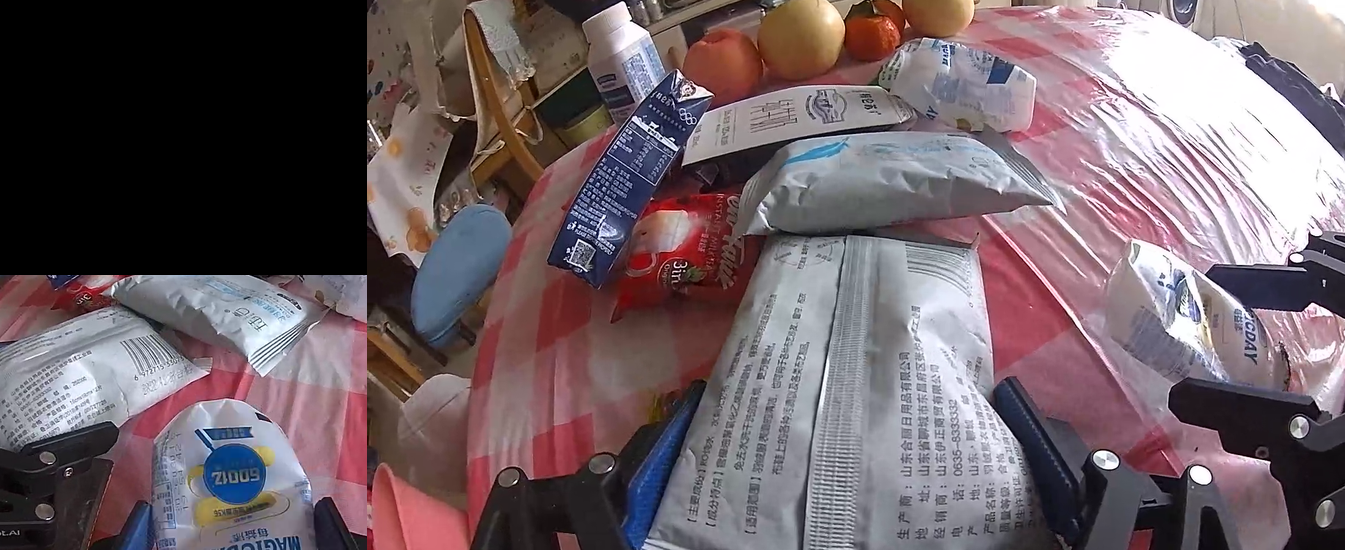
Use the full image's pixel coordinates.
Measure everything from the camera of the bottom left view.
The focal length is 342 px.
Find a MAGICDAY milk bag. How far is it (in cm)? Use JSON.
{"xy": [234, 530], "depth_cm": 10.7}
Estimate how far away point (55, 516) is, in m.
0.11
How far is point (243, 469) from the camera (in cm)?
12.2
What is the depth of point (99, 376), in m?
0.17
